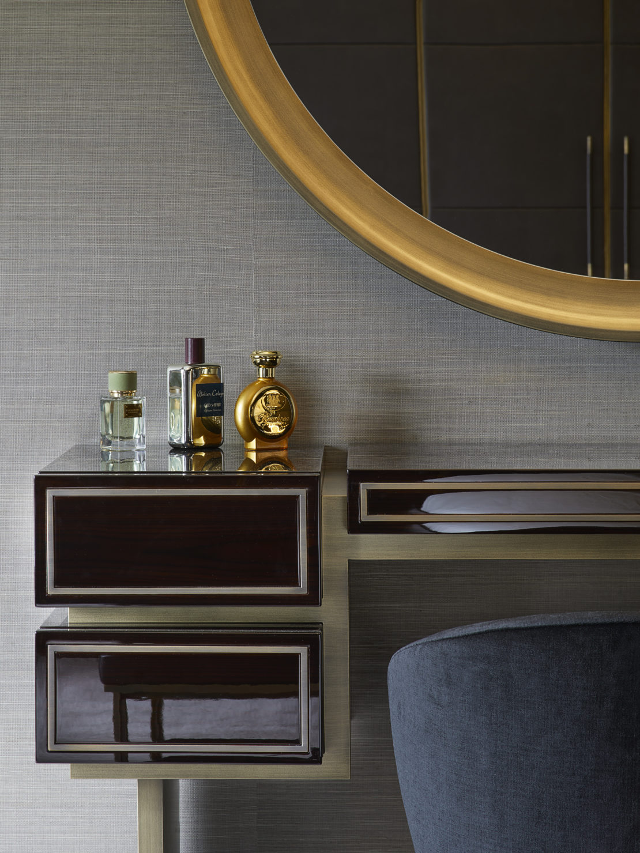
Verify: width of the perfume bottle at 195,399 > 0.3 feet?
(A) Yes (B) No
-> B
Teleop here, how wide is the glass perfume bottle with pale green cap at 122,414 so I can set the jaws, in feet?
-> 0.2 feet.
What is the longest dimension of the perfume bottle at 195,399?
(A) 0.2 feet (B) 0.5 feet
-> B
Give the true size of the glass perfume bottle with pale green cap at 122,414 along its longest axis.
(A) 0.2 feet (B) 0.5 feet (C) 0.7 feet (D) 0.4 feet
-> D
